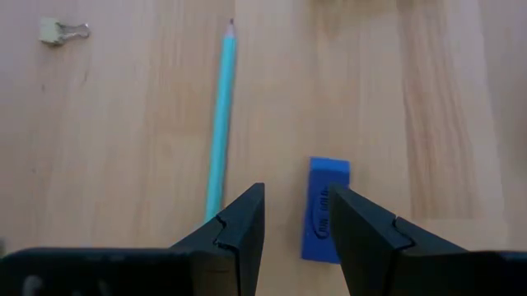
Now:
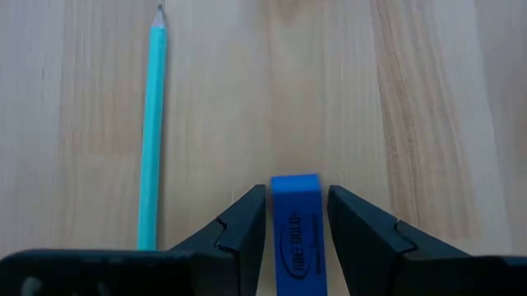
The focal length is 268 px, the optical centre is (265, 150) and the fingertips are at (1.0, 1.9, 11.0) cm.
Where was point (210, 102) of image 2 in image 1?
[266, 97]
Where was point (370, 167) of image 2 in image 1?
[394, 155]
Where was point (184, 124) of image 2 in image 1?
[245, 114]
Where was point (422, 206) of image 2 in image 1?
[435, 190]
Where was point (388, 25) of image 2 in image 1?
[413, 46]
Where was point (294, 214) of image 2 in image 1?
[325, 187]
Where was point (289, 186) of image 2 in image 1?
[324, 165]
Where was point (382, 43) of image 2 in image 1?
[408, 60]
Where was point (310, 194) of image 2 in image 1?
[341, 174]
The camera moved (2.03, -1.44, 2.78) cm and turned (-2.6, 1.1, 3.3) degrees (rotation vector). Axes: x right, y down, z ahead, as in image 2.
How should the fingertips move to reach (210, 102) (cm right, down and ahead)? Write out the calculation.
In image 1: (266, 97)
Lens distortion: small
With the camera's turn undone = (266, 97) rotated by (2.6, -1.1, -3.3) degrees = (257, 84)
Parallax in x = 257 − 210 = 47 px
Pixels from centre = 257 − 265 = -8 px
Depth = (focal length × move right − pixels from centre × move ahead) / parallax = (268 × 2.03 − (-8) × 2.78) / 47 = (544.04 − (-22.24)) / 47 = 566.28 / 47 = 12.0 cm
Right of the camera = (x − centre x) × depth / focal length = (210 − 265) × 12.0 / 268 = -2.5 cm
Down from the camera = (y − centre y) × depth / focal length = (102 − 150) × 12.0 / 268 = -2.1 cm
From the fingertips = (right, down, depth) − fingertips = (-2.5, -2.1, 12.0) − (1.0, 1.9, 11.0) = (-3.5, -4.0, 1.0) cm
Would closing now pinch that exact spot? no
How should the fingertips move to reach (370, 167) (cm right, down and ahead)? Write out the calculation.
In image 1: (394, 155)
Lens distortion: small
With the camera's turn undone = (394, 155) rotated by (2.6, -1.1, -3.3) degrees = (388, 136)
Parallax in y = 136 − 167 = -31 px
Pixels from centre = 136 − 150 = -14 px
Depth = (focal length × move down − pixels from centre × move ahead) / parallax = (268 × (-1.44) − (-14) × 2.78) / (-31) = (-385.92 − (-38.92)) / (-31) = -347 / (-31) = 11.2 cm
Right of the camera = (x − centre x) × depth / focal length = (370 − 265) × 11.2 / 268 = 4.4 cm
Down from the camera = (y − centre y) × depth / focal length = (167 − 150) × 11.2 / 268 = 0.7 cm
From the fingertips = (right, down, depth) − fingertips = (4.4, 0.7, 11.2) − (1.0, 1.9, 11.0) = (3.4, -1.2, 0.2) cm
Would closing now pinch that exact spot? maybe
